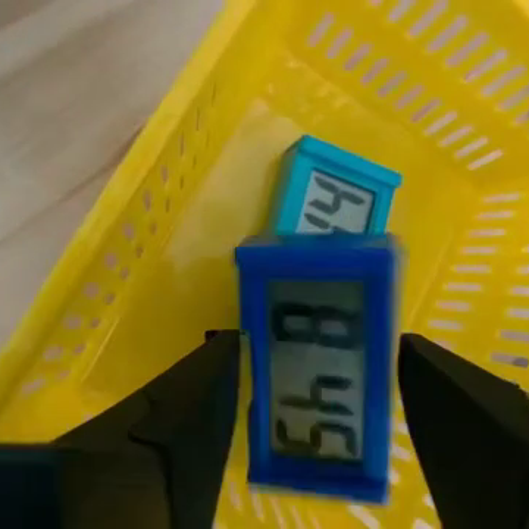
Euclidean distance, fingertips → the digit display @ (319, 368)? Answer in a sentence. The distance separating the digit display @ (319, 368) from the fingertips is 0.4 centimeters.
